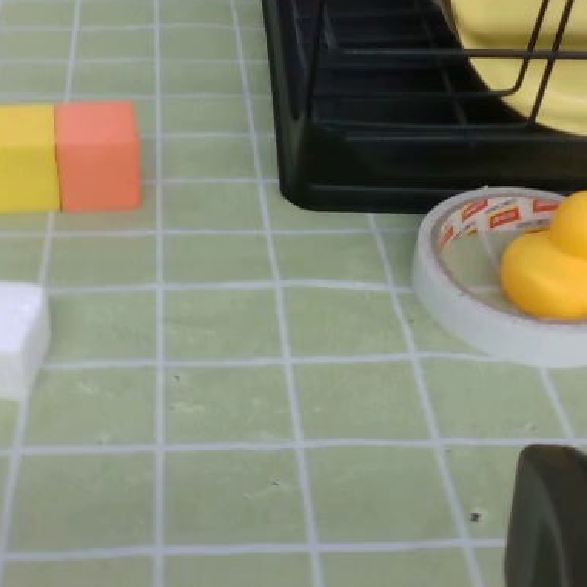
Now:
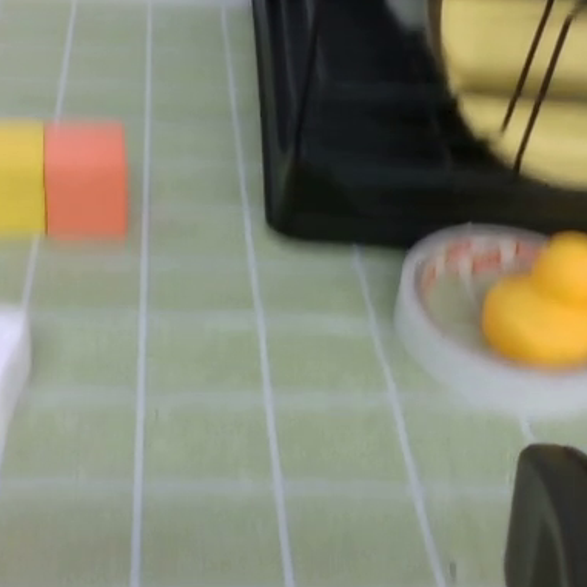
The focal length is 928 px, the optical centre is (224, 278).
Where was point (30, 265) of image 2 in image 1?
[45, 241]
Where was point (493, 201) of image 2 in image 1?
[508, 157]
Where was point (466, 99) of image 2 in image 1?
[478, 60]
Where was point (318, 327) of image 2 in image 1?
[334, 289]
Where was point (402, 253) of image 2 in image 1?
[419, 214]
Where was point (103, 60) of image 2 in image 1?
[112, 40]
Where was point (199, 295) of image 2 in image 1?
[215, 263]
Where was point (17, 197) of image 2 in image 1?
[30, 174]
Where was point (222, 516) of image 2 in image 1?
[244, 475]
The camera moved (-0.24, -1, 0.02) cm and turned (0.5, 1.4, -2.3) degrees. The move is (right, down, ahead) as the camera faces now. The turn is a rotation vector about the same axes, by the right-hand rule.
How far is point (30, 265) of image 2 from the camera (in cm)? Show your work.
Match in image 1: (45, 241)
Lens distortion: small
With the camera's turn undone = (45, 241) rotated by (-0.5, -1.4, 2.3) degrees = (23, 241)
Parallax in y = 241 − 265 = -24 px
Pixels from centre = 241 − 278 = -37 px
Depth = (focal length × move down − pixels from centre × move ahead) / parallax = (928 × (-1) − (-37) × 0.02) / (-24) = (-928 − (-0.74)) / (-24) = -927.26 / (-24) = 38.6 cm
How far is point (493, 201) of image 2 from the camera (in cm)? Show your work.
Match in image 1: (508, 157)
Lens distortion: small
With the camera's turn undone = (508, 157) rotated by (-0.5, -1.4, 2.3) degrees = (488, 177)
Parallax in y = 177 − 201 = -24 px
Pixels from centre = 177 − 278 = -101 px
Depth = (focal length × move down − pixels from centre × move ahead) / parallax = (928 × (-1) − (-101) × 0.02) / (-24) = (-928 − (-2.02)) / (-24) = -925.98 / (-24) = 38.6 cm
